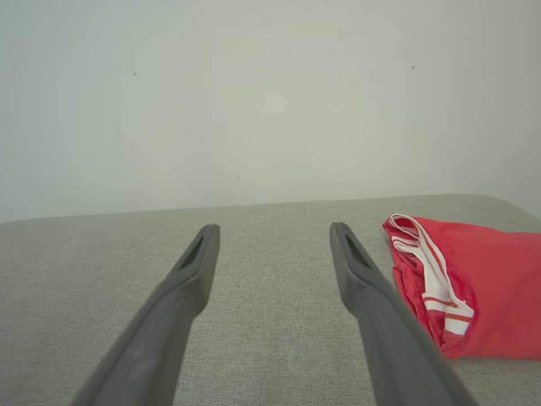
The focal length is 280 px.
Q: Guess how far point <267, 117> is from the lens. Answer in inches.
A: 23.9 inches
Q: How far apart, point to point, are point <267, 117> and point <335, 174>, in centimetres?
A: 19.7 centimetres
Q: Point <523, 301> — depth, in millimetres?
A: 198 millimetres
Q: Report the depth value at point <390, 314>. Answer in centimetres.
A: 6.9 centimetres
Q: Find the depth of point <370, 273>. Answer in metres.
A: 0.083 metres
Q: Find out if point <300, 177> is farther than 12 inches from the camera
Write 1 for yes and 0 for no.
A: 1
